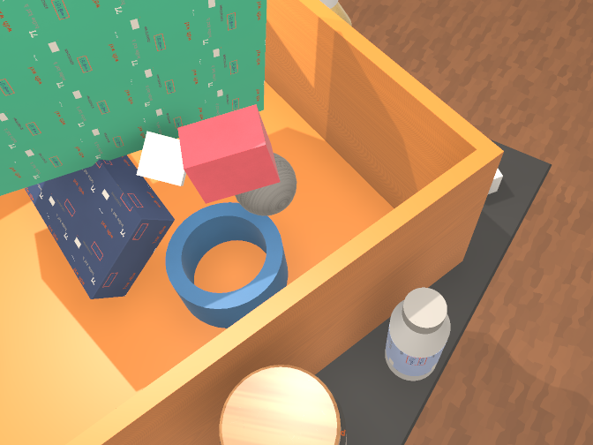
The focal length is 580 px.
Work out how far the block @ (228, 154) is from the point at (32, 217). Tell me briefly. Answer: approx 11.3 inches
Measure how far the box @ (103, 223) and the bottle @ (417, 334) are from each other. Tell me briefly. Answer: roughly 11.2 inches
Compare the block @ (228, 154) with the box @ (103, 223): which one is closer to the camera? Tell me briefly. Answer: Should be the block.
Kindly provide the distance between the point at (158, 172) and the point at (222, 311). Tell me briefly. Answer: Roughly 5.2 inches in a straight line.
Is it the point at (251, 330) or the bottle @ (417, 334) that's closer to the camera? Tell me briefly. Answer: The point at (251, 330), I think.
